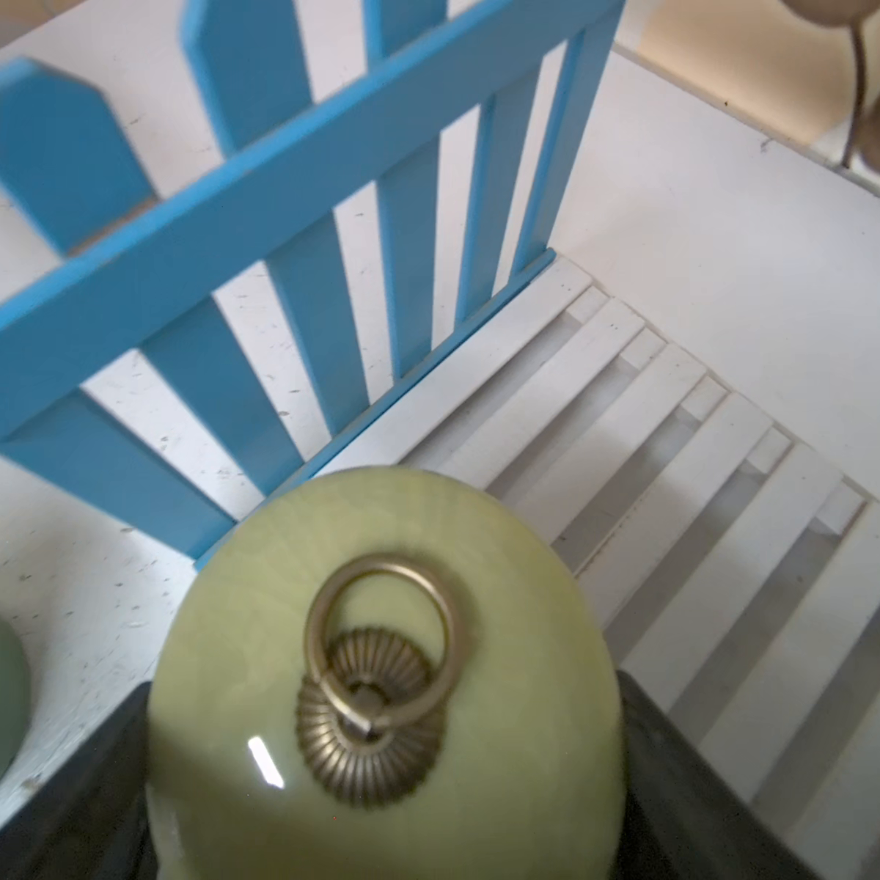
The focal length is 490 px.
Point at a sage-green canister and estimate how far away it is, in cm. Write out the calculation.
Position in the image: (383, 588)
Edges: (157, 673), (614, 673)
Span in pixels = 614 - 157 = 457 px
True span ≈ 7.3 cm
Distance from the camera = focal length × true span / span in pixels = 490 × 7.3 / 457 = 7.8 cm
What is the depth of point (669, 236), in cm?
26.6
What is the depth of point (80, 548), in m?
0.22
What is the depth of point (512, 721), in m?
0.07
